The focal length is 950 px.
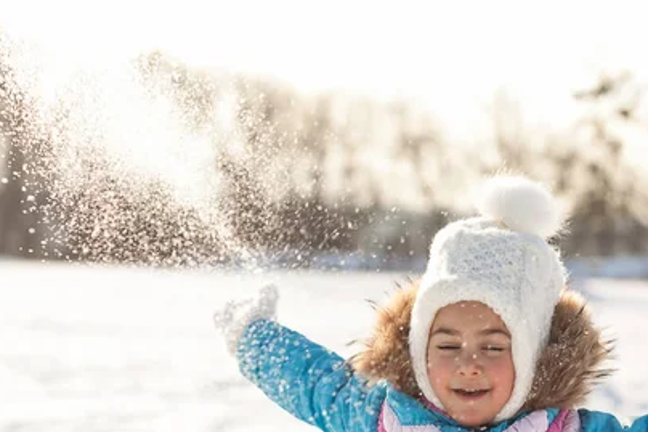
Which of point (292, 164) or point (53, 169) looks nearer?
point (53, 169)

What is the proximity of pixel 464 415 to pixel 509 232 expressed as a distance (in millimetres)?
451

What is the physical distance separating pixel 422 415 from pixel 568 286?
0.57 meters

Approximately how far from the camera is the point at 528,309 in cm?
211

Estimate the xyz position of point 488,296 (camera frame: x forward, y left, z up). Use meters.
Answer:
(2.09, -0.36, -0.18)

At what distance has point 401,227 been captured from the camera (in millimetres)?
18748

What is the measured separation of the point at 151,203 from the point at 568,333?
2208 mm

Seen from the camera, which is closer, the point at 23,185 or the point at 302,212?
the point at 23,185

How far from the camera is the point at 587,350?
6.88ft

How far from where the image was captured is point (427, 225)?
19.0 m

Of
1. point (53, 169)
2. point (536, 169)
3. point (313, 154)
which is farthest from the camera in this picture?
point (536, 169)

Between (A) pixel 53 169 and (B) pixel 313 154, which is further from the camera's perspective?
(B) pixel 313 154

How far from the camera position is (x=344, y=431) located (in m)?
2.22

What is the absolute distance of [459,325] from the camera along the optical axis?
83.4 inches

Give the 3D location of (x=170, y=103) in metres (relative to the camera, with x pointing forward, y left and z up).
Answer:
(4.07, 0.64, 0.47)

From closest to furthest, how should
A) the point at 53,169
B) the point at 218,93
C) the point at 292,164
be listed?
the point at 53,169, the point at 218,93, the point at 292,164

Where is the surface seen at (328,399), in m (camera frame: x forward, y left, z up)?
(2.27, -0.01, -0.44)

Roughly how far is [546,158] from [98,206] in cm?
2193

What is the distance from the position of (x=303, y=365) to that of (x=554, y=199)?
0.74 metres

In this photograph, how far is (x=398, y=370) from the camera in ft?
7.05

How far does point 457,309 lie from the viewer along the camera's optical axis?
2.14 m

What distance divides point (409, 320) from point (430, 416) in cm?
26

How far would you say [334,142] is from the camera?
59.8ft
